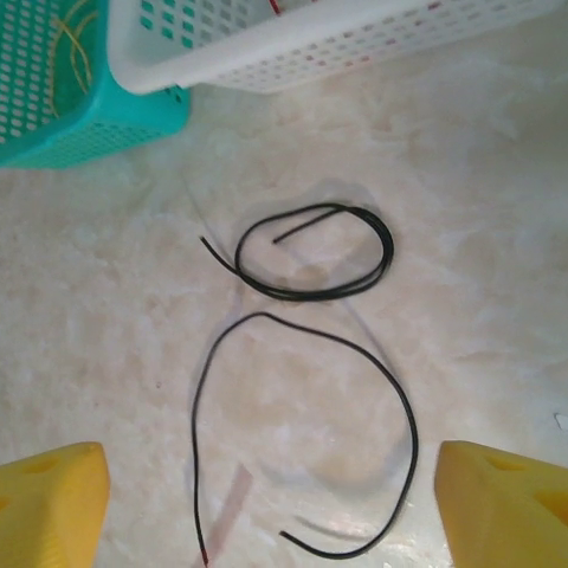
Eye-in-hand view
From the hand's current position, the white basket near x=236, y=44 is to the left.
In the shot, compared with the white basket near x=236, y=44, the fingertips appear lower.
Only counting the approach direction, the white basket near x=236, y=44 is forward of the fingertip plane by 17 cm.
